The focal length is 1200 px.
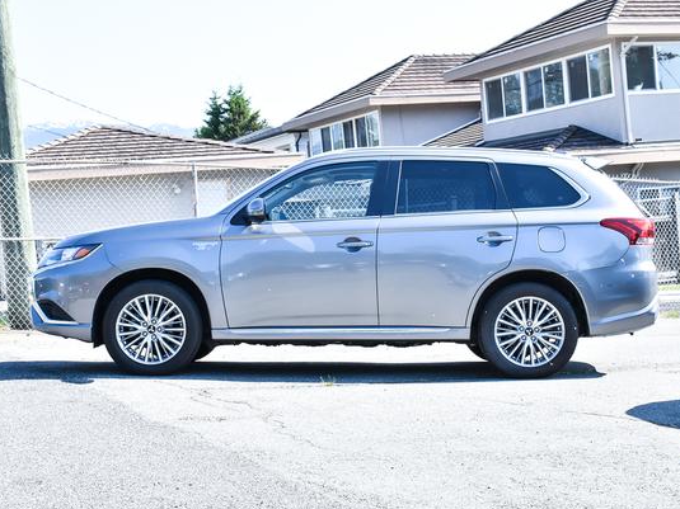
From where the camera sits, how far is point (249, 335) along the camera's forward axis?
944 centimetres

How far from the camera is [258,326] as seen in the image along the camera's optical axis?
9442 mm

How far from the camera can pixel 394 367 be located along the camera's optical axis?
33.4 feet

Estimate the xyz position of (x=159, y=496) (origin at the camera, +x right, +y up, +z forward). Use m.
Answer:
(-0.81, -1.09, 5.43)

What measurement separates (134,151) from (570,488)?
22.7 meters

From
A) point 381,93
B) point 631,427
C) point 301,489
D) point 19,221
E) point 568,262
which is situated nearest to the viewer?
point 301,489

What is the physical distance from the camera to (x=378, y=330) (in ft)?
30.7

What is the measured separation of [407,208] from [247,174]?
17.4 metres

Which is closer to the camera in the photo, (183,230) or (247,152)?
(183,230)

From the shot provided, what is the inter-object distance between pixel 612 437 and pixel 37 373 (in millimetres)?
4874

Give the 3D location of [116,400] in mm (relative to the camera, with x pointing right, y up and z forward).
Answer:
(-1503, -983, 8106)

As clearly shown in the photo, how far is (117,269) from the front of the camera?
950cm

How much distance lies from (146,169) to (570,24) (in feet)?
33.3

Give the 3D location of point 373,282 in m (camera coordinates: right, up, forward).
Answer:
(0.26, -0.22, 9.36)

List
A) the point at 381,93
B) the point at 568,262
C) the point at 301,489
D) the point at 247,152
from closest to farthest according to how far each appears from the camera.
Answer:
the point at 301,489 < the point at 568,262 < the point at 247,152 < the point at 381,93

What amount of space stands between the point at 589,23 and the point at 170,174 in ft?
31.9

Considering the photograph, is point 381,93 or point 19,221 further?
point 381,93

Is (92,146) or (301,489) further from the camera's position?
(92,146)

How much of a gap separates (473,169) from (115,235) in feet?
9.55

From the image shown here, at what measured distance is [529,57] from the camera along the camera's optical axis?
1120 inches

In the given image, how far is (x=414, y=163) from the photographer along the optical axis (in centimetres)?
964

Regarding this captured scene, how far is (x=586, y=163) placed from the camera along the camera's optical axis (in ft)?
32.9

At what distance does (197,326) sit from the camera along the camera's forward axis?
31.0 ft
